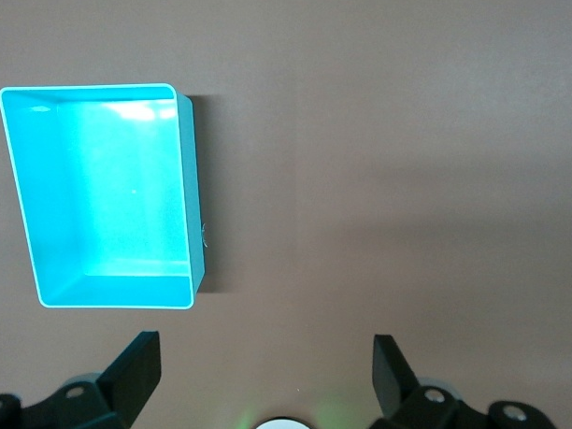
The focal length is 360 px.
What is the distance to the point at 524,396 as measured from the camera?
66.5 centimetres

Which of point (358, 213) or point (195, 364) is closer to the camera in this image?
point (358, 213)

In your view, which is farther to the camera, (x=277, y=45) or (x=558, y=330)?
(x=558, y=330)

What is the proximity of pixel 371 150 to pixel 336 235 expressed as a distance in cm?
15.0

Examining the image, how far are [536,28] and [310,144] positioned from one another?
0.37m

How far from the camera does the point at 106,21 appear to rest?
0.55m

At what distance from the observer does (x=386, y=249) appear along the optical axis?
611mm

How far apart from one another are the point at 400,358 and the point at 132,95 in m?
0.53

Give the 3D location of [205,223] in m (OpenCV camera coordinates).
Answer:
(-0.137, 0.016, 0.616)

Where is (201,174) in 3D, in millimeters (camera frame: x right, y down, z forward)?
(-139, -66, 597)

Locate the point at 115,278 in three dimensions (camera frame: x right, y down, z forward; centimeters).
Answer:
(-30.1, 11.2, 63.8)

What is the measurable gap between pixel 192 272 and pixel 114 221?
7.32 inches

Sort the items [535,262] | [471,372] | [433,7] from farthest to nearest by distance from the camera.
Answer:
[471,372], [535,262], [433,7]

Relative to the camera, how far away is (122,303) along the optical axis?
1.822ft

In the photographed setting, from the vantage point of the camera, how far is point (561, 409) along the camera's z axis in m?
0.67

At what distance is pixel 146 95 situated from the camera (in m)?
0.53

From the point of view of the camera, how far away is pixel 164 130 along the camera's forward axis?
0.58 meters

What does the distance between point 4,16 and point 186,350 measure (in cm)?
61.5

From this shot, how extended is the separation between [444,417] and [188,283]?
1.854 feet

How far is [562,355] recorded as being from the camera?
64.1 cm

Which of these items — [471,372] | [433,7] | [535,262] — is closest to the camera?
[433,7]

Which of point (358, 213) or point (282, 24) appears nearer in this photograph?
point (282, 24)

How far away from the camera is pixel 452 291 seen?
622 mm
